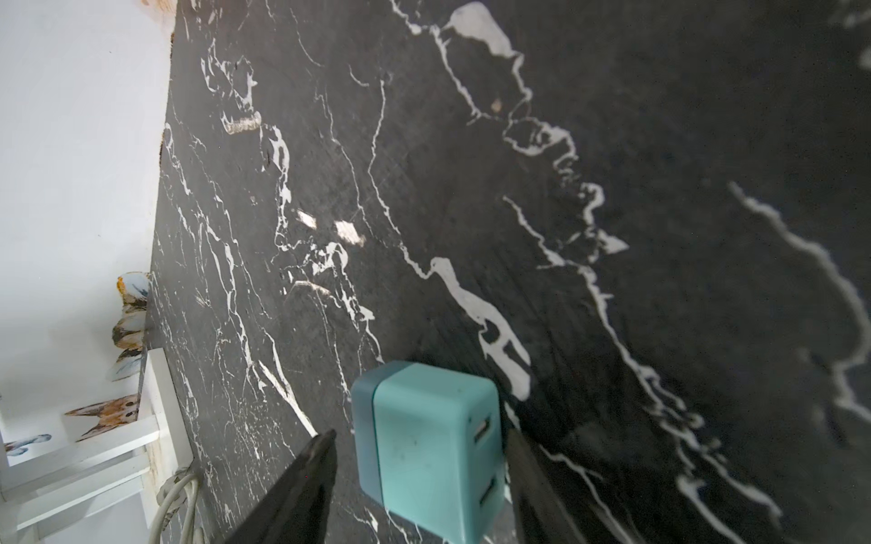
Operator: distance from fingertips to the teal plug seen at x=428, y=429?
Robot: 1.1cm
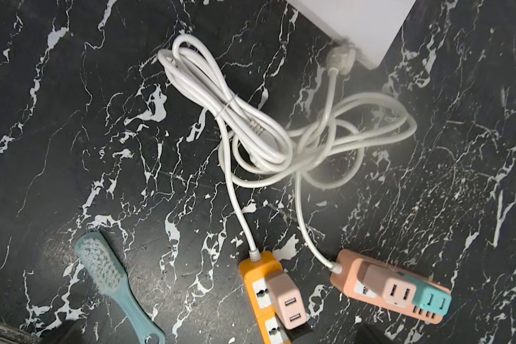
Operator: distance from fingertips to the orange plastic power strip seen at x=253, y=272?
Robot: 24.5cm
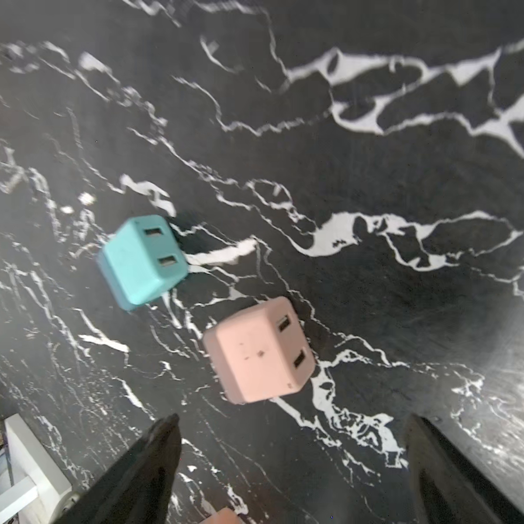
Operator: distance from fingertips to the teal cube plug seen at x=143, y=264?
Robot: 12.5cm
